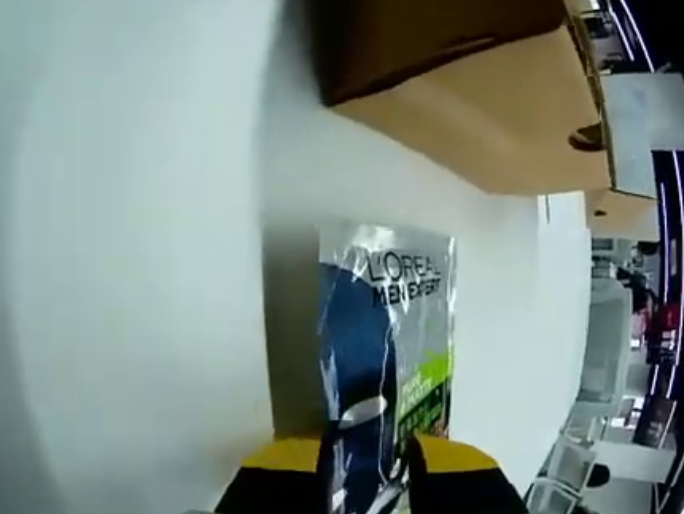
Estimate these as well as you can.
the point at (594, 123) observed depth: 3.9 in
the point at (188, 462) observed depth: 3.5 in
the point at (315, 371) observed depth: 4.9 in
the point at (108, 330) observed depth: 3.0 in
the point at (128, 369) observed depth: 3.1 in
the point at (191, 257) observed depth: 3.8 in
